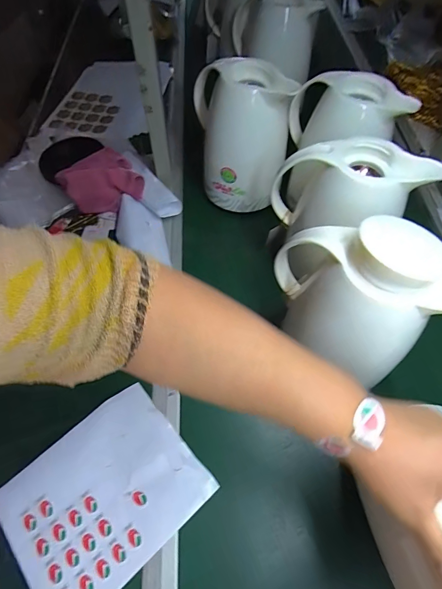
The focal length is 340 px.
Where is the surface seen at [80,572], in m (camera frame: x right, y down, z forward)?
(-0.164, 0.325, 0.399)

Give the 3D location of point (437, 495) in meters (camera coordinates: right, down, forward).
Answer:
(0.140, 0.130, 0.221)

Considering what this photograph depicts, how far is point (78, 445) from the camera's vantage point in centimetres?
46.5

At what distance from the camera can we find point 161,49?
1034mm

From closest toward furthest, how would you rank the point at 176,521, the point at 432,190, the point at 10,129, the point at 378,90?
the point at 176,521, the point at 378,90, the point at 432,190, the point at 10,129

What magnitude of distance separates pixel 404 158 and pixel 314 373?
355 mm

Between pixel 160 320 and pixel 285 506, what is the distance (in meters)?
0.47

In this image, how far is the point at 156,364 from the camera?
24.9 centimetres

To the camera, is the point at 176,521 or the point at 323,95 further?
the point at 323,95

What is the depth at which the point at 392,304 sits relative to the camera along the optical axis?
0.34m

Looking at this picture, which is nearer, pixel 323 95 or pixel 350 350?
pixel 350 350

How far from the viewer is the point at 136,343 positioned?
24.3 centimetres

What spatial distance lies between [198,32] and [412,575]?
1.33 m

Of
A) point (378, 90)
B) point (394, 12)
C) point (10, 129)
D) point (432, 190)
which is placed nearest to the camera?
point (378, 90)

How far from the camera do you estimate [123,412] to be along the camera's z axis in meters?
0.48

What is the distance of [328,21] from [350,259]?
1.17 metres

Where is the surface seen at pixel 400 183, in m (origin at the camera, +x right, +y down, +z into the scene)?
(0.219, -0.136, 0.418)

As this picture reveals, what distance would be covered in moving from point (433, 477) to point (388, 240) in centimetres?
20.3

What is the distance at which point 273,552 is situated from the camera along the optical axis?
0.52 metres

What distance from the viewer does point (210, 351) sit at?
24.6cm

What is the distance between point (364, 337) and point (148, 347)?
25.3cm

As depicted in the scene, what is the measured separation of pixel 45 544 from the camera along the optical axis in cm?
41.4
